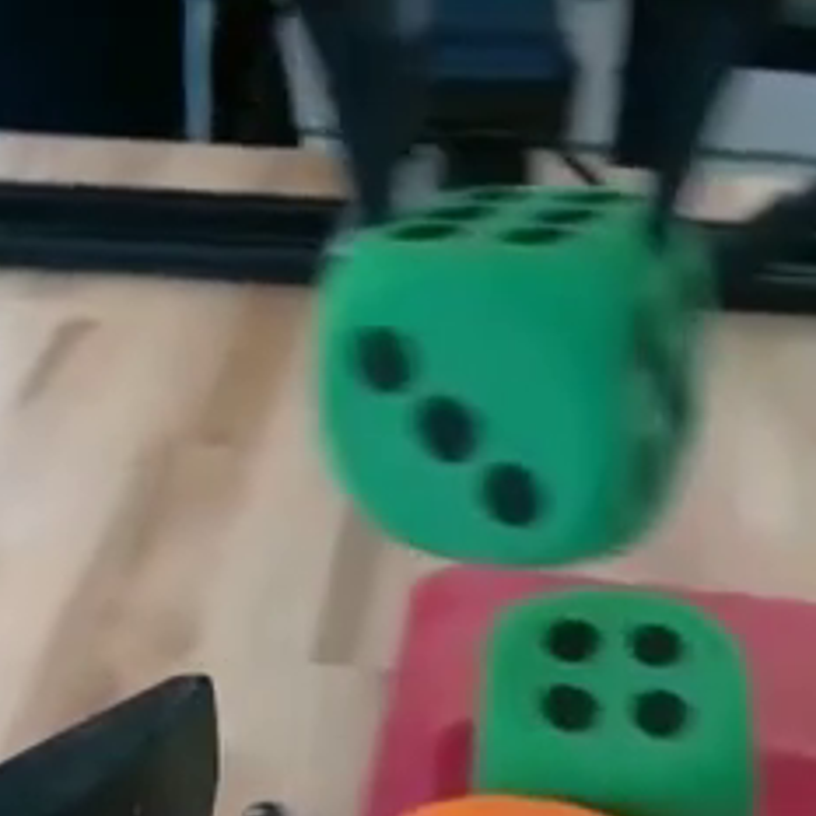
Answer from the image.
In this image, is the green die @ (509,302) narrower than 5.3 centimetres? no
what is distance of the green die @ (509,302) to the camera The green die @ (509,302) sits about 0.246 metres away.
